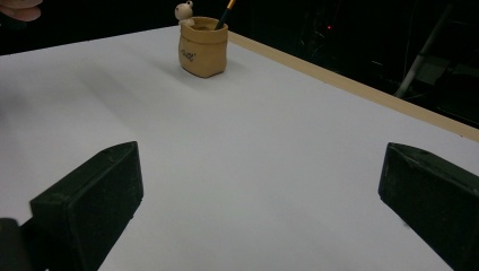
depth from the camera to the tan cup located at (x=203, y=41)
14.4 in
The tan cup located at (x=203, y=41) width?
3.0 in
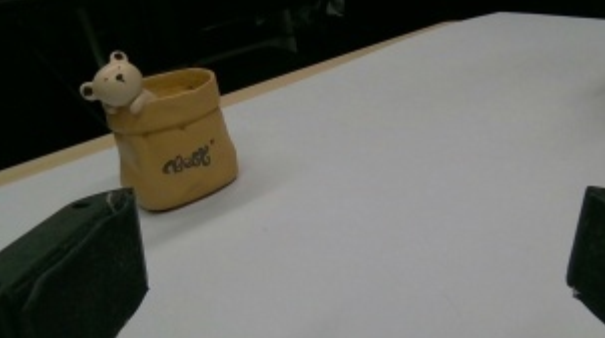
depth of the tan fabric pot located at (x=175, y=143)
11.2 in
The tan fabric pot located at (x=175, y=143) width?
2.9 in
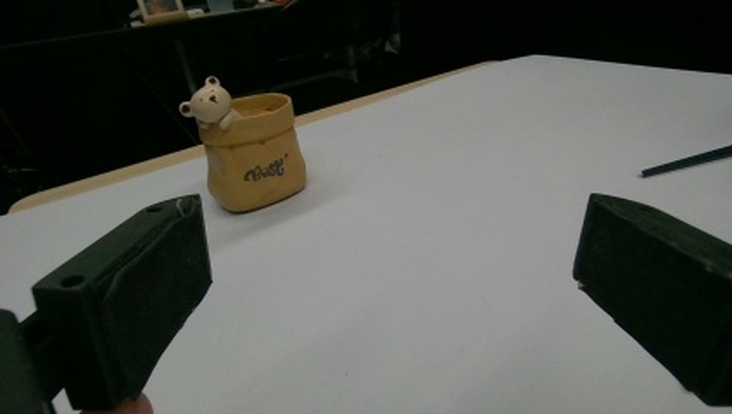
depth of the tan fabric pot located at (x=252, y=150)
11.4 in
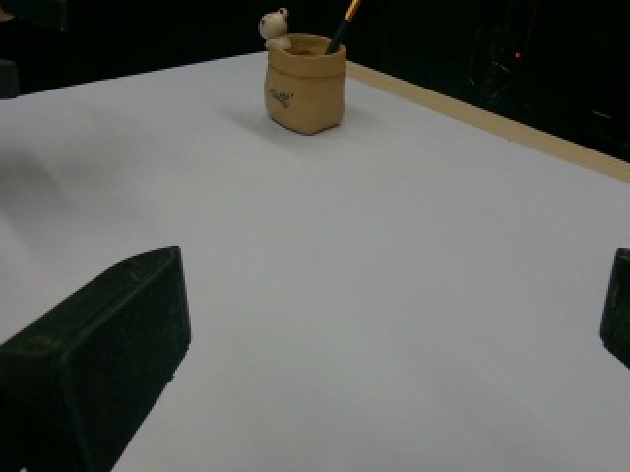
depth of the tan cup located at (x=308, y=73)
15.3 in
